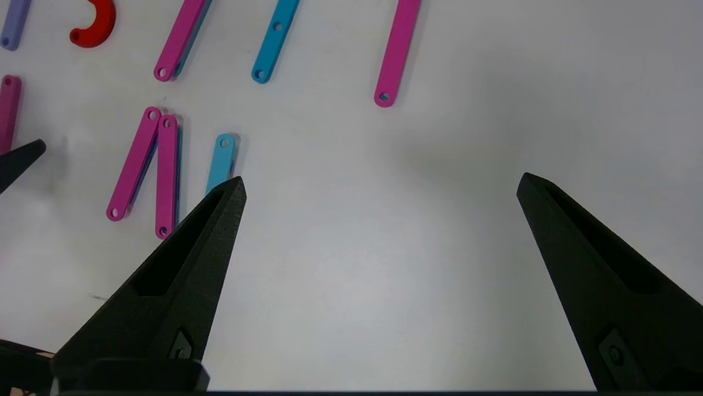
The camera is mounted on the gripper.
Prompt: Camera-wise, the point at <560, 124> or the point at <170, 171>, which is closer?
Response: the point at <560, 124>

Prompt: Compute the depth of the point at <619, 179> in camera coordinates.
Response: ~0.307 m

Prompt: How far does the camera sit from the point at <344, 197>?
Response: ~0.346 m

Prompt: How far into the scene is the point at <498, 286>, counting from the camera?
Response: ~0.320 m

